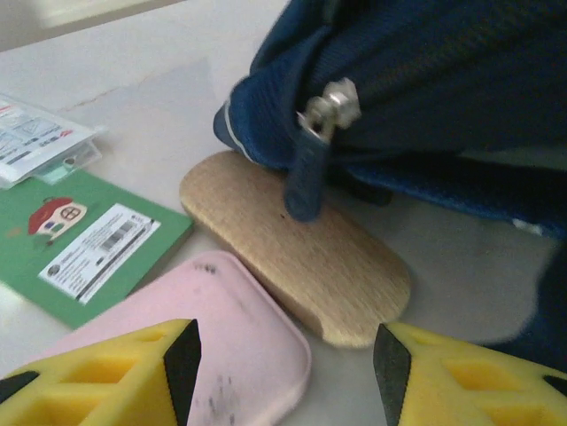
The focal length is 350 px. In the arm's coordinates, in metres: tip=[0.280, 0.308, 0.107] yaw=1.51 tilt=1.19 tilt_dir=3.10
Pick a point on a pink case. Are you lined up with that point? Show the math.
Pink case: pixel (254, 368)
Spot straight below the gripper: (291, 402)
Offset right in the picture ≈ -0.016 m
Offset up in the picture ≈ 0.012 m
Picture right, in the arm's axes = (cos(yaw), sin(yaw)) = (cos(1.51), sin(1.51)) = (0.061, 0.998)
Picture up, in the arm's axes = (-sin(yaw), cos(yaw)) = (-0.998, 0.061)
Move = offset right × picture right + offset up × picture up = -0.016 × (0.061, 0.998) + 0.012 × (-0.998, 0.061) = (-0.013, -0.015) m
Goal = tip + move = (0.280, 0.308) + (-0.013, -0.015) = (0.267, 0.293) m
Length of the move = √((-0.013)² + (-0.015)²) = 0.01985 m
Lined up (within 0.02 m)? 0.01985 < 0.02, so yes
